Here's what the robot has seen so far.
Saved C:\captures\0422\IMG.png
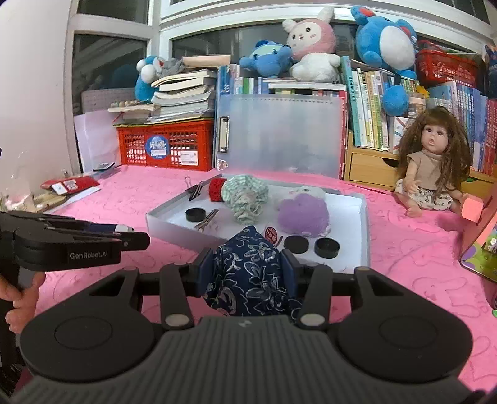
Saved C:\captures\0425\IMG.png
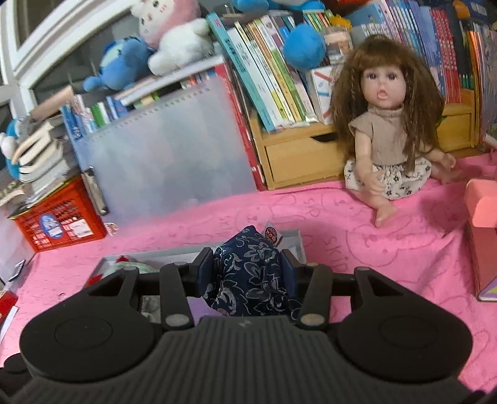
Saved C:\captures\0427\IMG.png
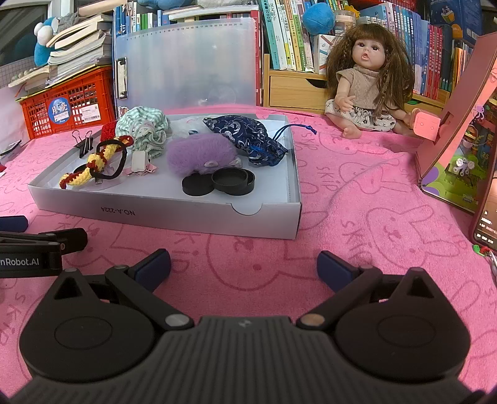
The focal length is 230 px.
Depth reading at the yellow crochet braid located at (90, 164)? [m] 0.212 meters
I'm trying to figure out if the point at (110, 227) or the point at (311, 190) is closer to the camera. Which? The point at (110, 227)
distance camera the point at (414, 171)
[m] 0.256 meters
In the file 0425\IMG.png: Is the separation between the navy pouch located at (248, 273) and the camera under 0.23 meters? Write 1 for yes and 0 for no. 1
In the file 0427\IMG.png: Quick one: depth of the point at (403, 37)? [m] 0.362 meters
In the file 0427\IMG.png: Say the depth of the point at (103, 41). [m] 0.355 meters
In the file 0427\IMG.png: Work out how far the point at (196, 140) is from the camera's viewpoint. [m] 0.236 meters
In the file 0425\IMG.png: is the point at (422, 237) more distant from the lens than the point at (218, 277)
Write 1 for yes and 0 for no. 1
